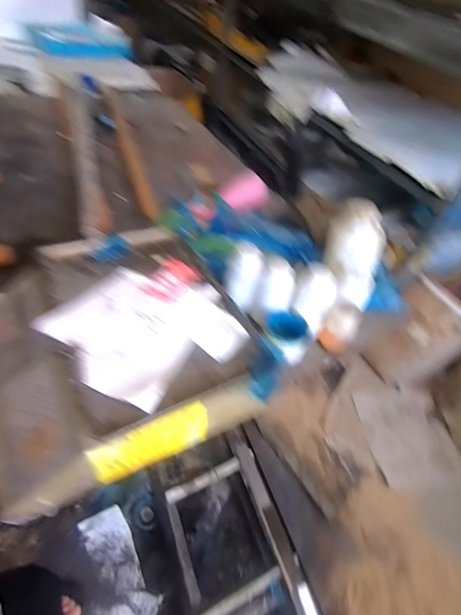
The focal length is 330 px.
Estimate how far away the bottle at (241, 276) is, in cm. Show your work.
Edges: (256, 247), (238, 307)
Real size ≈ 11.6 cm
Size in pixels = √((256 − 238)² + (307 − 247)²) = 63 px
Depth = focal length × real size ÷ size in pixels = 330 × 11.6 ÷ 63 = 60.8 cm
